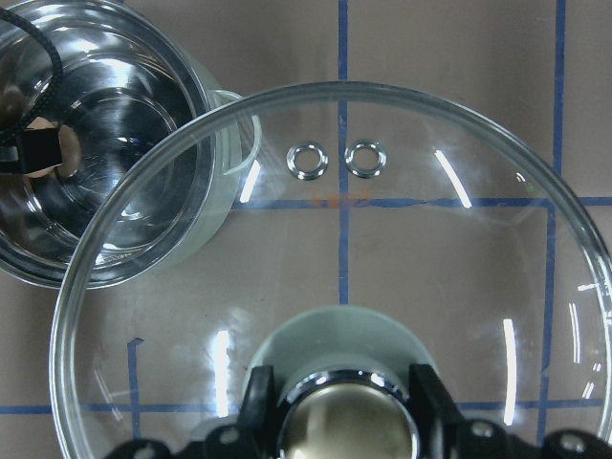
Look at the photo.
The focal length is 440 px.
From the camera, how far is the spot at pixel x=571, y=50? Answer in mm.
475
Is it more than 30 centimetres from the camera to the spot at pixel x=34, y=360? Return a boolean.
True
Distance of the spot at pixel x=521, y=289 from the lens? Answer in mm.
500
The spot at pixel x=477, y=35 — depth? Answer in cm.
47.5
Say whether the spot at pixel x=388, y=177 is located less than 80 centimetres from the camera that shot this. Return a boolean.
True
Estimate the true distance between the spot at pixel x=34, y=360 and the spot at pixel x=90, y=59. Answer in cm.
34.6
